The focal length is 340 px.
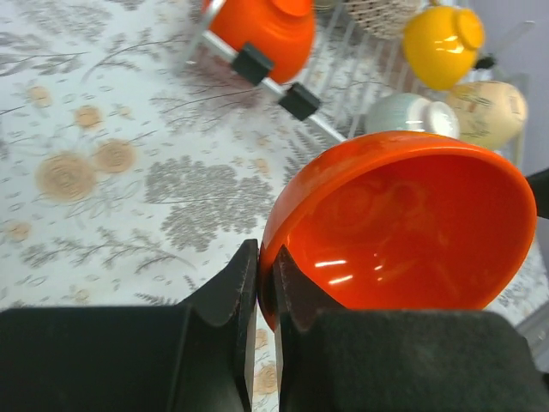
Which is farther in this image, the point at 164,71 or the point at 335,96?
the point at 335,96

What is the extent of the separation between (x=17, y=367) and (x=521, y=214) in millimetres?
157

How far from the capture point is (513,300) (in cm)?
55.1

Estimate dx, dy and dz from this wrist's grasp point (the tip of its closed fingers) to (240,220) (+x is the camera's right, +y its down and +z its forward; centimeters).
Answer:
(-2.5, -0.7, 18.4)

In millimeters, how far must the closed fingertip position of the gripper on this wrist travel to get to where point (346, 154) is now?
57

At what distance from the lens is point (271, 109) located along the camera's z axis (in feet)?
1.221

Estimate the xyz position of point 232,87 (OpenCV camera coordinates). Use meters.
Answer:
(-0.037, -0.128, 0.352)

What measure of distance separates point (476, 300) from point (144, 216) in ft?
0.808

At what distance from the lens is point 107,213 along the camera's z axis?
0.903 ft

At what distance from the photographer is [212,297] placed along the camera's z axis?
0.085m

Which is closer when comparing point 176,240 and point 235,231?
point 176,240

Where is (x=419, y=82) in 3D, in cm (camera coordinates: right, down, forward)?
(23.6, -19.6, 51.8)

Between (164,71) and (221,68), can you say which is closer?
(164,71)

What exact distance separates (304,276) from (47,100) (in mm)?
272

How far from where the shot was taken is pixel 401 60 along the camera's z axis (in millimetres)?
504

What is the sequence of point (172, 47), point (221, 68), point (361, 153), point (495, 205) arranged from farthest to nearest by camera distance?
point (221, 68), point (172, 47), point (495, 205), point (361, 153)

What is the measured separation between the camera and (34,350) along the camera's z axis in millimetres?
31

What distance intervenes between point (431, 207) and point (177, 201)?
0.217 meters

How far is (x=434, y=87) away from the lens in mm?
447

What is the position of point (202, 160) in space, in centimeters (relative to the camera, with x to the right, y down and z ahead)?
(-6.3, -4.6, 32.3)

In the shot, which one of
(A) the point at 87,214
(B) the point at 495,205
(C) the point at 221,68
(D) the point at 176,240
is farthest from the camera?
(C) the point at 221,68

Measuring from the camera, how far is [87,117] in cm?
28.0

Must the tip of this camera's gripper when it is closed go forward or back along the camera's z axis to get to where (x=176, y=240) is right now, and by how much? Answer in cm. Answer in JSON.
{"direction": "forward", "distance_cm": 14.9}

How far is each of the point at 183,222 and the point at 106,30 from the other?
18.5 cm

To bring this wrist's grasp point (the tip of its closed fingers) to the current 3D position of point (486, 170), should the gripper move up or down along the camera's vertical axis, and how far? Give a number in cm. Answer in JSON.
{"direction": "up", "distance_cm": 3.2}

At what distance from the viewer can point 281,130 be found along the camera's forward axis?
0.374 m

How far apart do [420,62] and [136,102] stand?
0.351 m
